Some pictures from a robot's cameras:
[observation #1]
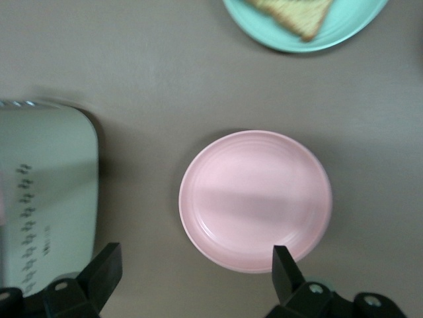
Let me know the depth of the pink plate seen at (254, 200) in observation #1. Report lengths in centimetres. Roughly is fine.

36 cm

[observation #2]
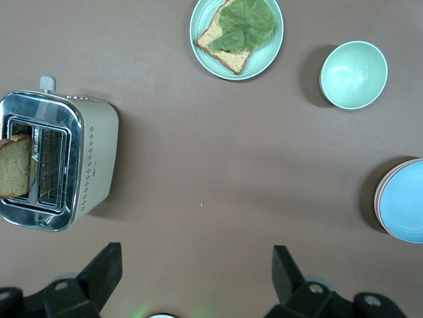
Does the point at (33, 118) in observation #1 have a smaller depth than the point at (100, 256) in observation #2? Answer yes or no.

No

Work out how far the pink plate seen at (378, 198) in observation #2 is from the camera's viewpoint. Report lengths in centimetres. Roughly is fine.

58 cm

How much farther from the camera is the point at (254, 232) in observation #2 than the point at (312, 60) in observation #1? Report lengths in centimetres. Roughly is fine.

33 cm

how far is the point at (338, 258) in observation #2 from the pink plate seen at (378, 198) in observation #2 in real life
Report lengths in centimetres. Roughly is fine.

19 cm

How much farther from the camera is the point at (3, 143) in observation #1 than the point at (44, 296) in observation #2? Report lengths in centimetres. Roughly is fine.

10 cm

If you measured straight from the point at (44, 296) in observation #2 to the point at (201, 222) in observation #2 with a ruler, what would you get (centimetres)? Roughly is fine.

56 cm

